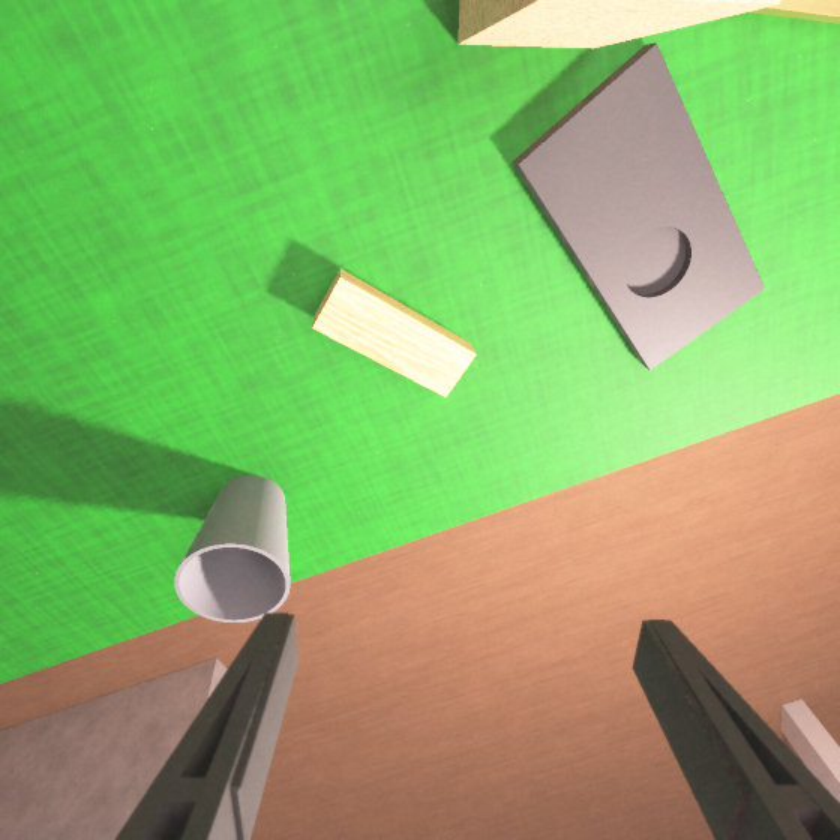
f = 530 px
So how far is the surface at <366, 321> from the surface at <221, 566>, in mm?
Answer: Around 218 mm
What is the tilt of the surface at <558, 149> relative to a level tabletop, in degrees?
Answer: Around 0 deg
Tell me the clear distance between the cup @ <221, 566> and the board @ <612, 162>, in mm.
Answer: Around 280 mm
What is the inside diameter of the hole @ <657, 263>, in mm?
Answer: Around 48 mm
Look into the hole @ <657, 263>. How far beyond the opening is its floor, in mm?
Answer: Around 7 mm
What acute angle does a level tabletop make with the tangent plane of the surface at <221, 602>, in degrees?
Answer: Around 83 deg
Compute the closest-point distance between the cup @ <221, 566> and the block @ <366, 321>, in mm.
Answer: Around 136 mm
